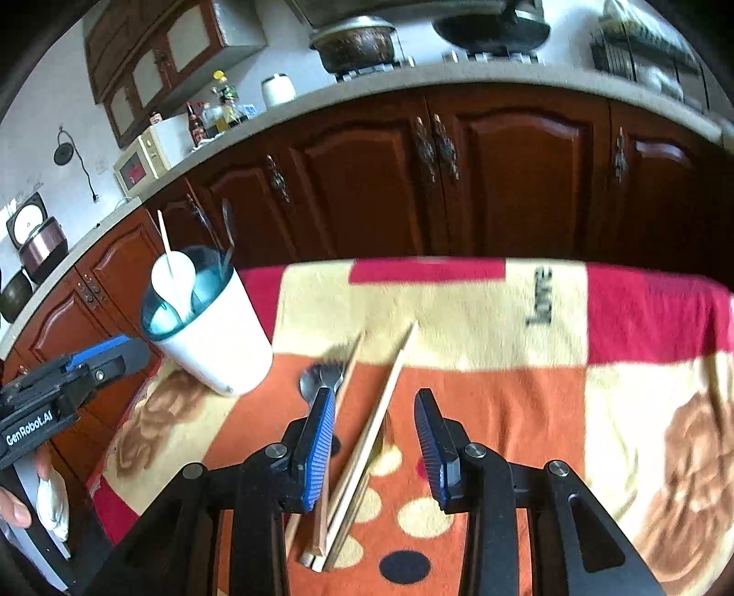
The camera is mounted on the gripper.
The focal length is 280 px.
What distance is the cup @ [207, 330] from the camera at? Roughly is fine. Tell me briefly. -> Looks like 22cm.
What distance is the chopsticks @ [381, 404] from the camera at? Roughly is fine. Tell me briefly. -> Looks like 22cm.
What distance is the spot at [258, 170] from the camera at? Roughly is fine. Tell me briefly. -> Looks like 66cm.
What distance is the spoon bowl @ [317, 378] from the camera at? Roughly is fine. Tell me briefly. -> Looks like 26cm.
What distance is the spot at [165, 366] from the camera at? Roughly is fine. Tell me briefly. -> Looks like 37cm.
